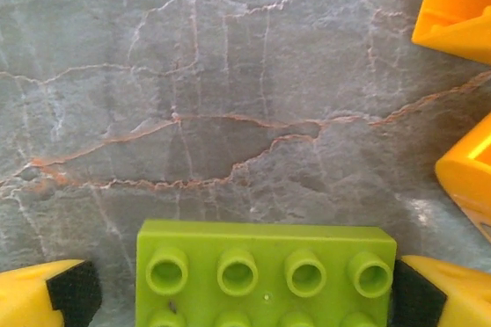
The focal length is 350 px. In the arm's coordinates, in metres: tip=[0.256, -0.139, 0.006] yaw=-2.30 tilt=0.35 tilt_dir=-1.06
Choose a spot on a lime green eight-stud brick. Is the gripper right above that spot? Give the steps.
Lime green eight-stud brick: at (266, 284)
Spot straight below the gripper: (239, 272)
Offset right in the picture ≈ 0.006 m
Offset up in the picture ≈ 0.001 m
Picture right, in the arm's axes = (cos(yaw), sin(yaw)) = (cos(-2.30), sin(-2.30)) = (-0.666, -0.746)
Picture up, in the arm's axes = (-sin(yaw), cos(yaw)) = (0.746, -0.666)
Move = offset right · picture right + offset up · picture up = 0.006 · (-0.666, -0.746) + 0.001 · (0.746, -0.666) = (-0.003, -0.005) m
New position = tip + move = (0.256, -0.139) + (-0.003, -0.005) = (0.253, -0.144) m
Length of the move = √((-0.003)² + (-0.005)²) = 0.006 m
Lined up (within 0.02 m)? 0.006 < 0.02, so yes
